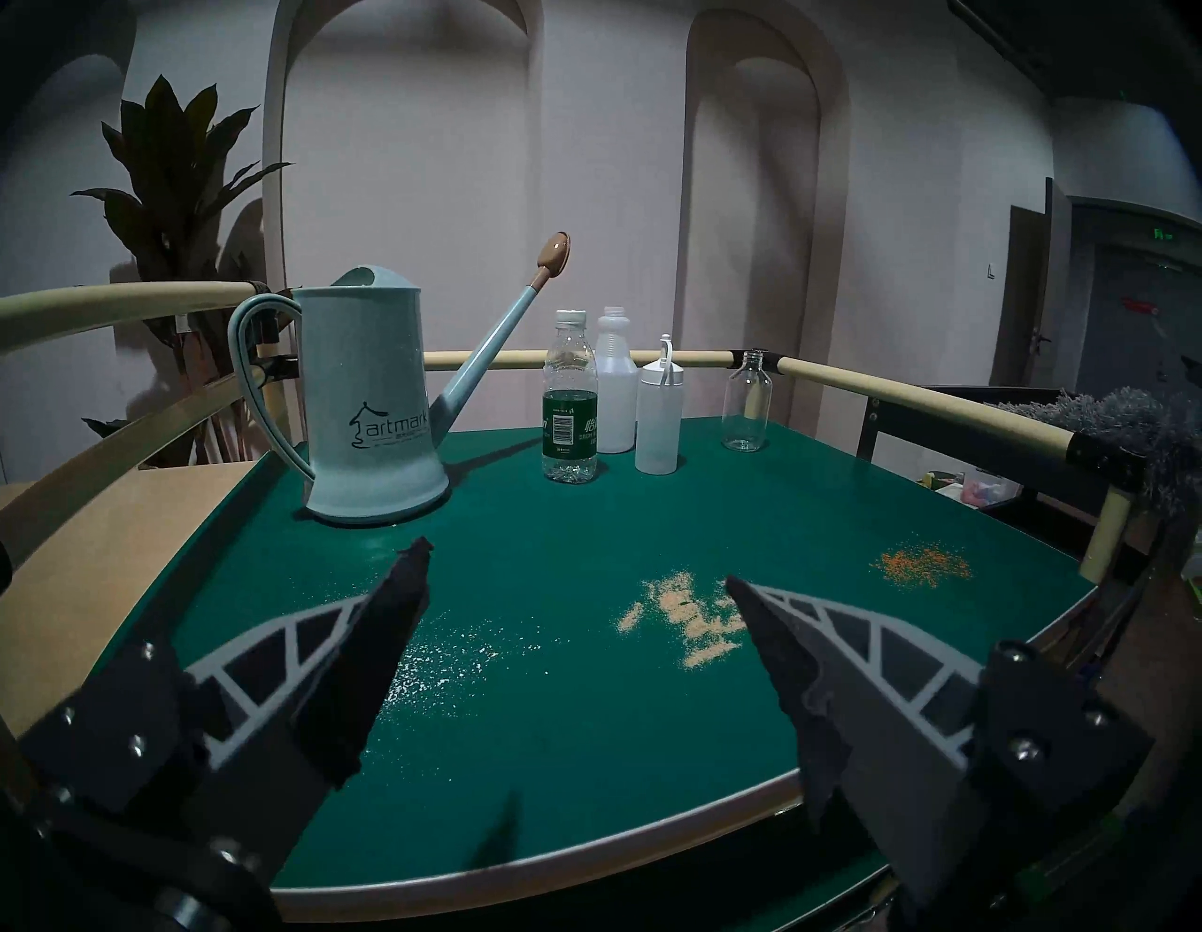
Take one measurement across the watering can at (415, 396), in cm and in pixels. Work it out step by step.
True size ~ 20.8 cm
Edges: (395, 273), (433, 501)
Size in the image = sqrt((433 - 395)**2 + (501 - 273)**2) = 231 px
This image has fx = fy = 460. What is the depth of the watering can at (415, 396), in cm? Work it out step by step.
Depth = focal length * true size / size in the image = 460 * 20.8 / 231 = 41.4 cm
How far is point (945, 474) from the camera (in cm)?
226.6
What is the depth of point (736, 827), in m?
0.188
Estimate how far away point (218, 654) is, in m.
0.062
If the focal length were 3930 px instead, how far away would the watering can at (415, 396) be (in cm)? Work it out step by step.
Depth = focal length * true size / size in the image = 3930 * 20.8 / 231 = 353.9 cm
